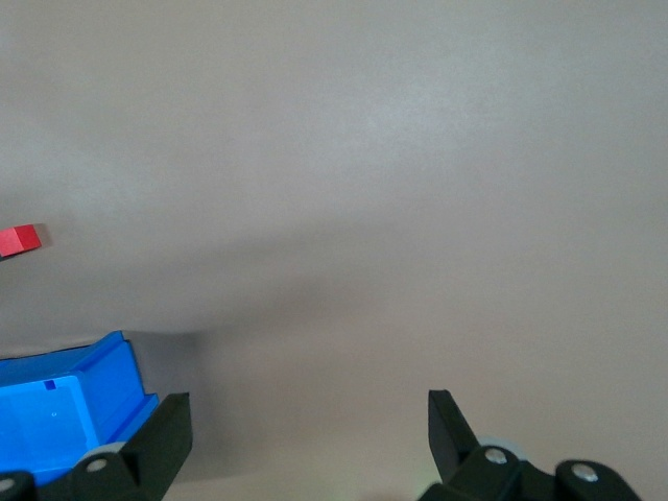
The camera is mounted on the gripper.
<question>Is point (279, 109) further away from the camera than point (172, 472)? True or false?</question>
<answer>true</answer>
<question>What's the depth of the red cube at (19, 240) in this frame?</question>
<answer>0.572 m</answer>
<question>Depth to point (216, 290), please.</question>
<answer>0.613 m</answer>
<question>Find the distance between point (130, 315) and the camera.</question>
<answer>0.627 m</answer>
